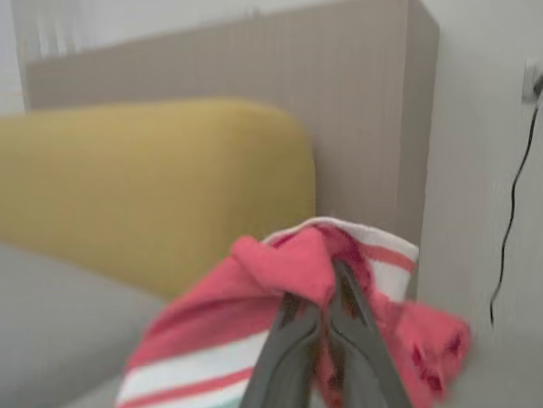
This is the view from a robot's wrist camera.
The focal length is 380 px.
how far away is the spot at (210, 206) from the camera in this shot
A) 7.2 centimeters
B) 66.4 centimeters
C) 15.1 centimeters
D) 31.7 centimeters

B) 66.4 centimeters

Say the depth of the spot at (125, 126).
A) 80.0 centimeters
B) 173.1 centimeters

A) 80.0 centimeters

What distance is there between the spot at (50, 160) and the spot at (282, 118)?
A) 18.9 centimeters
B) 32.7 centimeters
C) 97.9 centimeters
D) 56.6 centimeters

D) 56.6 centimeters

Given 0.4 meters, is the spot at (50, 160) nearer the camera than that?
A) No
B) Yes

A) No

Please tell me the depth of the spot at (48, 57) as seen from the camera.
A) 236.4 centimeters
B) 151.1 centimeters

B) 151.1 centimeters

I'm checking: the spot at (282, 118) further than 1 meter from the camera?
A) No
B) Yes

A) No

